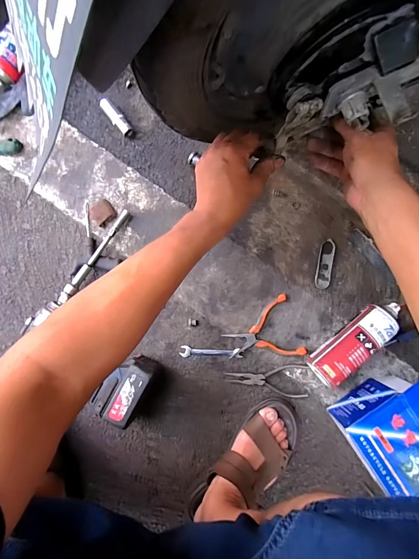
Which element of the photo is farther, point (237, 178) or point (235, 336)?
point (235, 336)

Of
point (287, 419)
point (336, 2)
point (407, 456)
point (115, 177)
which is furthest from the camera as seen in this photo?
point (115, 177)

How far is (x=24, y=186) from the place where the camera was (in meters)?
0.631

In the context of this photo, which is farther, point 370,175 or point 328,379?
point 328,379

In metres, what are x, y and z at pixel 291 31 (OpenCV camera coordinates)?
(0.075, -0.228, 0.282)

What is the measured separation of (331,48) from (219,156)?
0.143m

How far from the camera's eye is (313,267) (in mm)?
600

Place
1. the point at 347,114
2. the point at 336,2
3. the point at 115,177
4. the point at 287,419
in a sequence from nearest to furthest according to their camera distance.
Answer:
the point at 336,2
the point at 347,114
the point at 287,419
the point at 115,177

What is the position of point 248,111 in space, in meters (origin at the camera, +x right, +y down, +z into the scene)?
(0.055, -0.237, 0.435)

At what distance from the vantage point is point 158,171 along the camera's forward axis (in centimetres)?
62.5

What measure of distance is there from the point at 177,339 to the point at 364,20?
517 millimetres

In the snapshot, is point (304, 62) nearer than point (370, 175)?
Yes

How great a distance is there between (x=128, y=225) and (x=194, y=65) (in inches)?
14.28

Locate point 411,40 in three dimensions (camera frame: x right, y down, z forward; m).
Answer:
(0.182, -0.215, 0.276)

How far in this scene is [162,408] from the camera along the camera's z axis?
23.36 inches

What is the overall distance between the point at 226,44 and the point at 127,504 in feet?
2.392

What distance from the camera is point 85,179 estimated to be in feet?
2.048

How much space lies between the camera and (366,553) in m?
0.201

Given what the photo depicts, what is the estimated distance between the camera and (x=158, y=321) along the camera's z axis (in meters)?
0.607

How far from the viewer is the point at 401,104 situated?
0.297 m

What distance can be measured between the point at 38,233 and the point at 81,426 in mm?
387

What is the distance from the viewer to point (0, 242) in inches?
24.55

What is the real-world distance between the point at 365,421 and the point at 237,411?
0.714 feet
